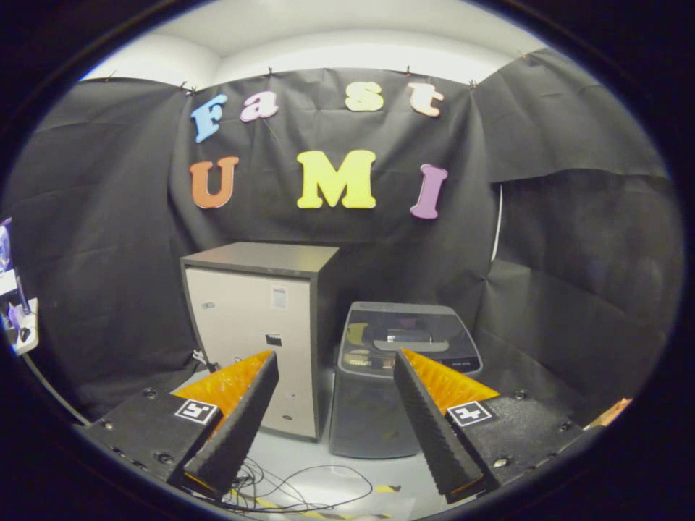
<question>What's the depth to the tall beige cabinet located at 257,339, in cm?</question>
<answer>Close to 47.1 cm.</answer>
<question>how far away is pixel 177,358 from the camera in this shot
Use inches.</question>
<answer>About 39.0 in.</answer>
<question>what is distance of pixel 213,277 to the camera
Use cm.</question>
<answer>Roughly 44.5 cm from the viewpoint.</answer>
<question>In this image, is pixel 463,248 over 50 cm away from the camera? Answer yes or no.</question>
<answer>yes</answer>
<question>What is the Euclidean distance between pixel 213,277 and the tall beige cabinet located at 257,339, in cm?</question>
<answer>Estimated: 18.7 cm.</answer>
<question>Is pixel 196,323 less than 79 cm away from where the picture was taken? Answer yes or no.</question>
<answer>yes</answer>
